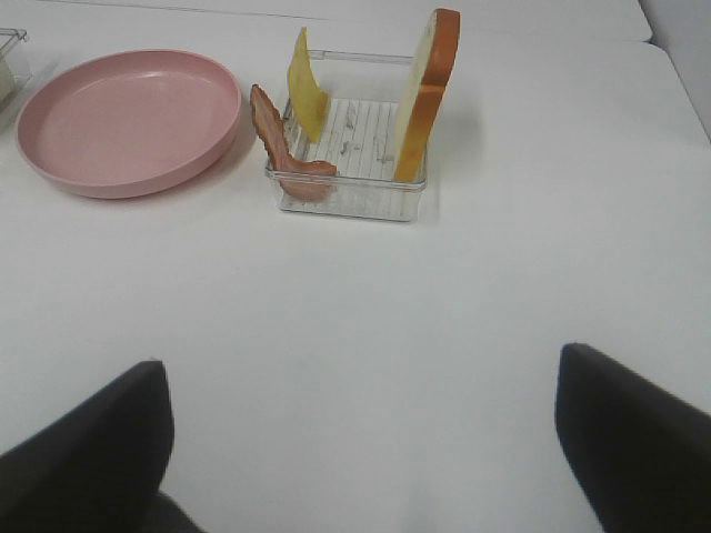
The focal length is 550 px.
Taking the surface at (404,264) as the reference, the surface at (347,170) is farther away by 7.3 centimeters.
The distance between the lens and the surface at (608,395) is 9.9 centimeters.
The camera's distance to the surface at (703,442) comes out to 7.9 centimeters.
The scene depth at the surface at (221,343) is 39.9 centimeters.
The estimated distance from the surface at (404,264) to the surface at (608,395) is 35.0 centimeters.
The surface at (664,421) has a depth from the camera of 8.5 centimeters.
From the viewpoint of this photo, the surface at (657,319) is 41.6 centimeters away.
